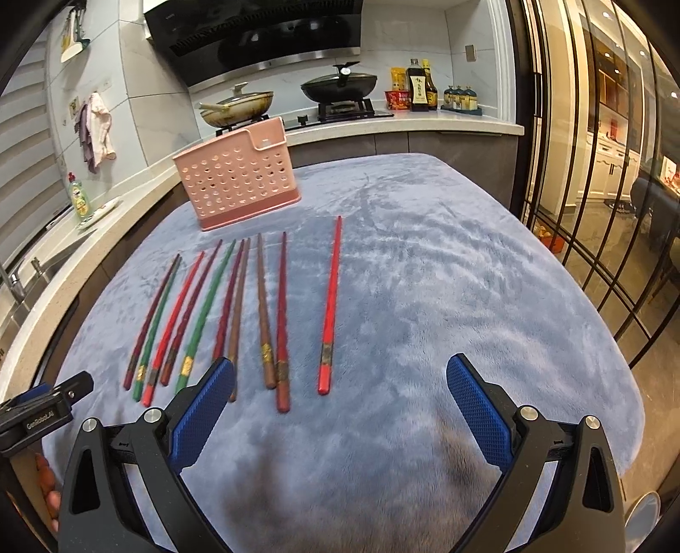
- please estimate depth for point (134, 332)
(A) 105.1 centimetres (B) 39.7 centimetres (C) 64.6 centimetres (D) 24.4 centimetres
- (D)
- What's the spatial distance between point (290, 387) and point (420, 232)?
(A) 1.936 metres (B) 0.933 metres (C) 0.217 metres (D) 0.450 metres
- (C)
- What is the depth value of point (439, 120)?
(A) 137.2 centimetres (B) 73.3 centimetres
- (B)
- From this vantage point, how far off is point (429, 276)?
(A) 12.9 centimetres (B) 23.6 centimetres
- (B)
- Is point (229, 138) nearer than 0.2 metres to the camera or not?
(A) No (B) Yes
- (A)
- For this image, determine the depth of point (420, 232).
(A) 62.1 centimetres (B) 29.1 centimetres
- (B)
